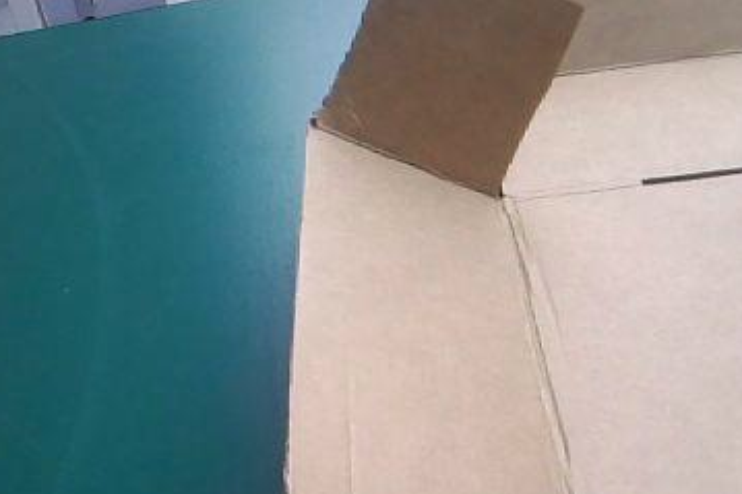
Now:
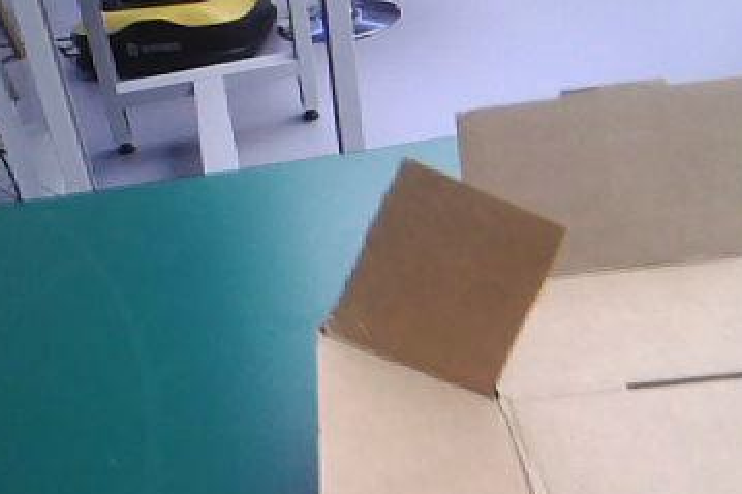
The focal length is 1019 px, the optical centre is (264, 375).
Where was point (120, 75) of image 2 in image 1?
out of view
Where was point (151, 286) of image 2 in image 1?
[104, 115]
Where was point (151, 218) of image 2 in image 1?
[103, 47]
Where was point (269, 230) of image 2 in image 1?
[229, 53]
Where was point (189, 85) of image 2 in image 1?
out of view
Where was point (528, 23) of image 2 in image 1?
out of view
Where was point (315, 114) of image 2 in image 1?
out of view
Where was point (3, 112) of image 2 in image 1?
out of view
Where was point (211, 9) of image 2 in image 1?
out of view
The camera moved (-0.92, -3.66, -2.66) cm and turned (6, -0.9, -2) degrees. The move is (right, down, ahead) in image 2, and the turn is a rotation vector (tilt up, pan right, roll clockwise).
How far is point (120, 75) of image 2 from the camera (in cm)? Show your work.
In image 1: out of view, so can't triangulate
Depth by eye ≈ 330.2 cm
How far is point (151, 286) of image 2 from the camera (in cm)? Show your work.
In image 1: (104, 115)
Lens distortion: small
Without the rotation = (104, 115) rotated by (-6, 0.9, 2) degrees = (131, 222)
Shift in y = 222 − 286 = -64 px
Pixels from centre = 222 − 375 = -153 px
Depth = (focal length × move down − pixels from centre × move ahead) / shift = (1019 × (-3.66) − (-153) × (-2.66)) / (-64) = (-3729.54 − 406.98) / (-64) = -4136.52 / (-64) = 64.6 cm
